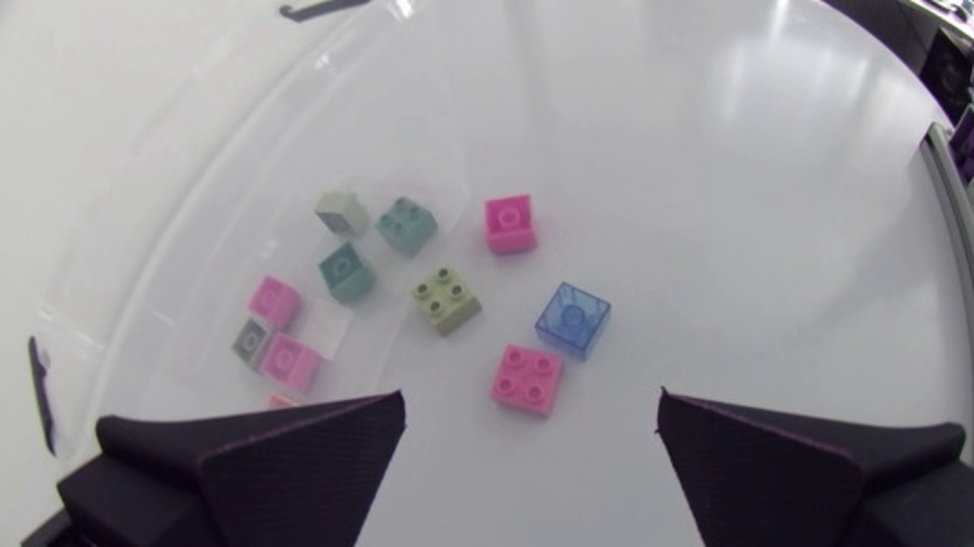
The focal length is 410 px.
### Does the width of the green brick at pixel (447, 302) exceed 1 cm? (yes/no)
yes

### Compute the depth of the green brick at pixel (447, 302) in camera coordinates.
Somewhere near 24.4 cm.

